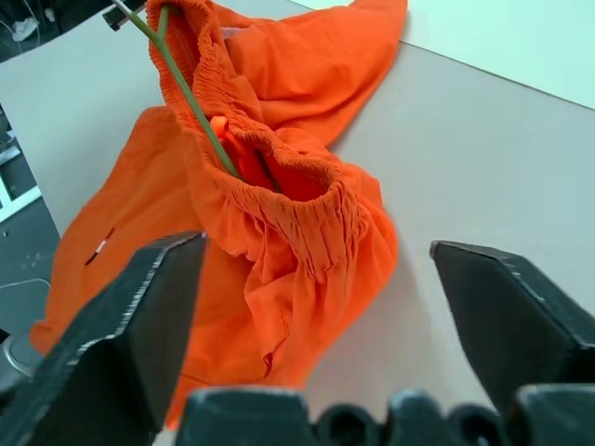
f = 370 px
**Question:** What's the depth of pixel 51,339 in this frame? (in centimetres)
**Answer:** 25.3

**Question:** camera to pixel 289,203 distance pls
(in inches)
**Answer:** 5.6

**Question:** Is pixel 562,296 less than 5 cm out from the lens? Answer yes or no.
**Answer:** no

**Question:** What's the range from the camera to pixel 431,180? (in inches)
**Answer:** 10.7

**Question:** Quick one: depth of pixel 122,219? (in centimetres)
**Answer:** 30.2

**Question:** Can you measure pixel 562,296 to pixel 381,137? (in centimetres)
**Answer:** 25.6

